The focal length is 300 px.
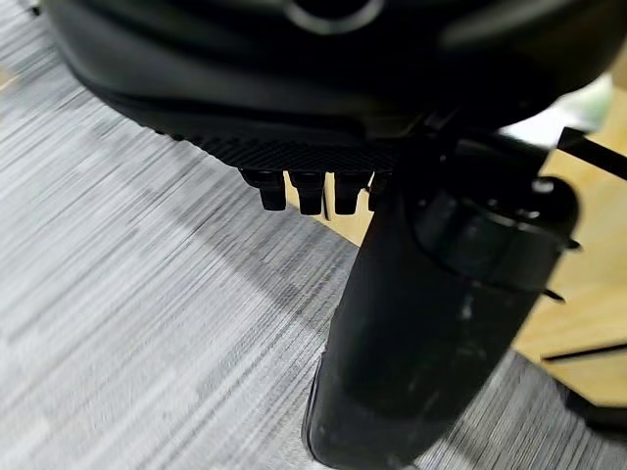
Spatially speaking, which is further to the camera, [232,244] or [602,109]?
[232,244]

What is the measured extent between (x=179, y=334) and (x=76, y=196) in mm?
549

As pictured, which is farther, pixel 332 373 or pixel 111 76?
pixel 332 373

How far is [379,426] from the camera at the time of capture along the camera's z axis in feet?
0.231

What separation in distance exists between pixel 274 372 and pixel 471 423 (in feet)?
1.188

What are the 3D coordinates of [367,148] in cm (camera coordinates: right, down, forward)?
(0.9, -2.4, 7.1)

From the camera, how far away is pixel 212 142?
0.230ft

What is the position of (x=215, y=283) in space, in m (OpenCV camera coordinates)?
(-0.258, 0.080, 0.672)

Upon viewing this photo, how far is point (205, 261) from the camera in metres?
0.698

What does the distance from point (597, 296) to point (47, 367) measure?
0.950 m

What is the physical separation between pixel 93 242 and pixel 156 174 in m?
0.236

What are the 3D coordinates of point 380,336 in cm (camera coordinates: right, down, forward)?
(1.1, 1.9, 6.3)

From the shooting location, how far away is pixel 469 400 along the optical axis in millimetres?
65

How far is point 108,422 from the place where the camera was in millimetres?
566

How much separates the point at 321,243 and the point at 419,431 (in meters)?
0.623

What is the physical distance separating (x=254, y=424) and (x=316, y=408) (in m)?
0.554

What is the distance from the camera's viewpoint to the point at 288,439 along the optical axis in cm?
53.0

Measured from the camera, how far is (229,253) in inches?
27.59

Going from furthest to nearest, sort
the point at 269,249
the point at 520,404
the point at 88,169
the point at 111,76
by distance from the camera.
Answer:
1. the point at 88,169
2. the point at 269,249
3. the point at 520,404
4. the point at 111,76

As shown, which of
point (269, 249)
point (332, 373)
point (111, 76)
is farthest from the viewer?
point (269, 249)

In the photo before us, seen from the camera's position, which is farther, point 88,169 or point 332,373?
point 88,169

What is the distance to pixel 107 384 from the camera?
23.49 inches

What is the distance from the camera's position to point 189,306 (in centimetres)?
65.3
